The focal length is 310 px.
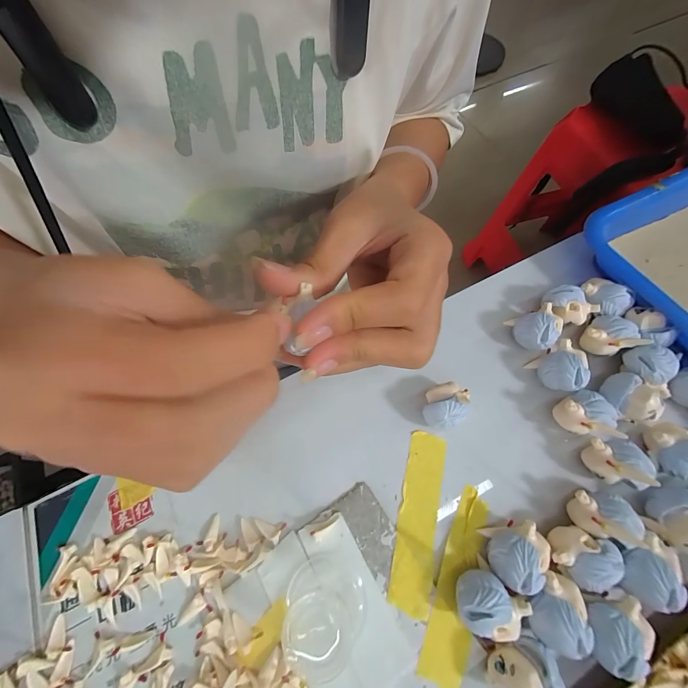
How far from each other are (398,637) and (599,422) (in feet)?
0.47

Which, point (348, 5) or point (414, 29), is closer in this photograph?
point (348, 5)

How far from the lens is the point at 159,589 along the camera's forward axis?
0.506 ft

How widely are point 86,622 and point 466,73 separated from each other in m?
0.44

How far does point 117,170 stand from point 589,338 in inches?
11.14

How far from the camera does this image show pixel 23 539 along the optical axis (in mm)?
166

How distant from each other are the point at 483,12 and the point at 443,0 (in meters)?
0.06

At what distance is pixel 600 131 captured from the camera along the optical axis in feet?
2.16

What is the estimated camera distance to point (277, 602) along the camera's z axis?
0.488 ft

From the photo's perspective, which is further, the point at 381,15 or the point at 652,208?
the point at 652,208

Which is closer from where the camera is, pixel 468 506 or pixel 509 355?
pixel 468 506

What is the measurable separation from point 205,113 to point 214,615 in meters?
0.25

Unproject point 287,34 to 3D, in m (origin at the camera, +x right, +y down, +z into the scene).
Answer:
(-0.029, -0.160, 0.162)

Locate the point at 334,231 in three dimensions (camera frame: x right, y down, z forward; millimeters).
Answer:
(-4, -51, 142)

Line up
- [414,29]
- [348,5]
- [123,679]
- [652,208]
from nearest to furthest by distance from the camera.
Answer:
[123,679], [348,5], [414,29], [652,208]

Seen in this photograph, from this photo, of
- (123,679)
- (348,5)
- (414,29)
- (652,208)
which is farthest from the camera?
(652,208)

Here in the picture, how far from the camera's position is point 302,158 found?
20.4 centimetres

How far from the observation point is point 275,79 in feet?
0.56

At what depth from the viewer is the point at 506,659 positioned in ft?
0.43

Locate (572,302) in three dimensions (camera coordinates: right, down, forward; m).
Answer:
(0.137, -0.025, 0.188)

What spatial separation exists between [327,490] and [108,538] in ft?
0.39

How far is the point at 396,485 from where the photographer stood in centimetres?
17.1

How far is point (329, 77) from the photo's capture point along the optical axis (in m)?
0.18
